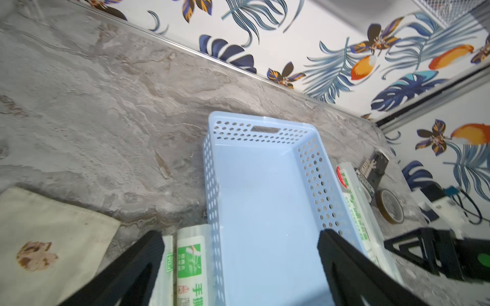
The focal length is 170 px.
If this photo were flipped top to bottom, which half would the part of the stained white cloth at pixel (39, 221) appear in, left or right?
left
If air were blown at the stained white cloth at pixel (39, 221) from the photo's middle outward, which way would the stained white cloth at pixel (39, 221) be pushed, right or left?
left
